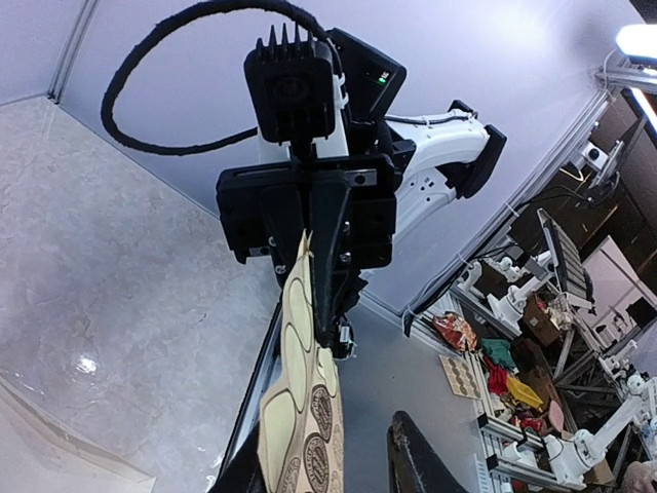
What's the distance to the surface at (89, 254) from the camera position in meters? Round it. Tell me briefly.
0.43 meters, roughly.
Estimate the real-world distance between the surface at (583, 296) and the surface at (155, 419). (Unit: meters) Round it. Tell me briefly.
Roughly 0.88 meters.
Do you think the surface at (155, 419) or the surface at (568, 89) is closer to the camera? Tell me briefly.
The surface at (155, 419) is nearer.
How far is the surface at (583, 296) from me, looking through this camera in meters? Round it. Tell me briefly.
About 0.71 meters.
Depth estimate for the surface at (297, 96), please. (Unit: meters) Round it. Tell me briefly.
Approximately 0.14 meters.
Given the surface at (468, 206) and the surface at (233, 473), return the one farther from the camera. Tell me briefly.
The more distant is the surface at (468, 206).
